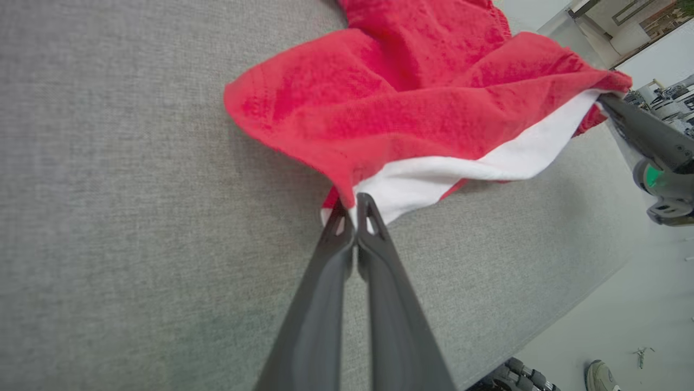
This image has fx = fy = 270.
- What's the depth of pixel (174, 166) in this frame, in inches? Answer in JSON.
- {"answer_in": 4.4}
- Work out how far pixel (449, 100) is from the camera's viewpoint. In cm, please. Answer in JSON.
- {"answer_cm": 16.0}
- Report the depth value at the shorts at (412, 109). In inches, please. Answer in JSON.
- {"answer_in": 5.9}
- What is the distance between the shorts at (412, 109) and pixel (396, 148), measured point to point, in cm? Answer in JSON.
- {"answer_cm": 2.8}
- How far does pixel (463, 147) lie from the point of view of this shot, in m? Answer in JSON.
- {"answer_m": 0.169}
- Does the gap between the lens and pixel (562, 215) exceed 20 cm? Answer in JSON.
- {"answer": true}
